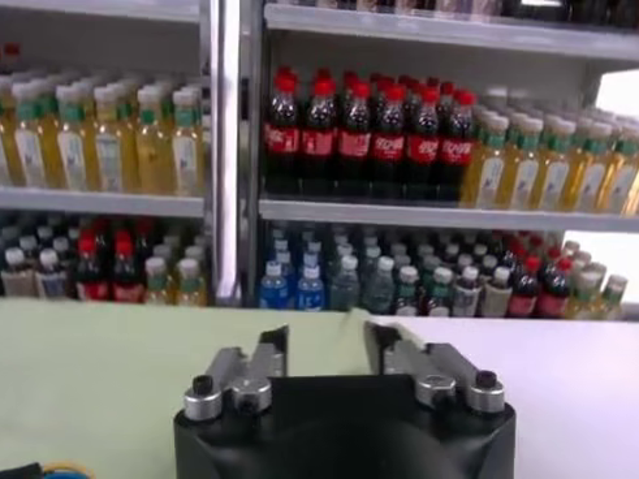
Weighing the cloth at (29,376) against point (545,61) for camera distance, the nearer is the cloth at (29,376).
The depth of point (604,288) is 101.9 centimetres.
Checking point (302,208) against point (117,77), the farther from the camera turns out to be point (117,77).
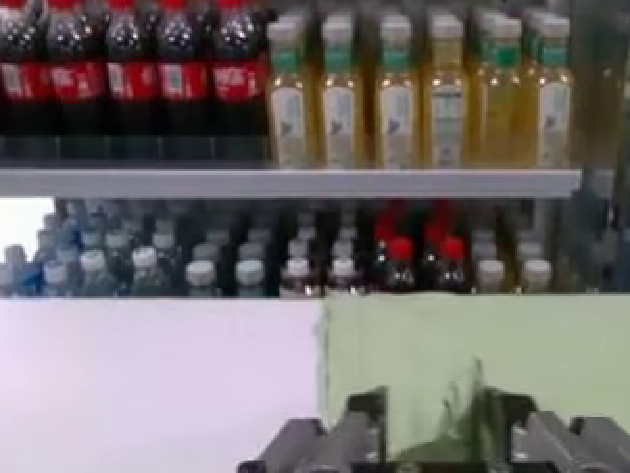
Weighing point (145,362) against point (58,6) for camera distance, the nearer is point (145,362).
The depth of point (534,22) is 84.6 centimetres.
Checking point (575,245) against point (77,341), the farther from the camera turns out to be point (575,245).
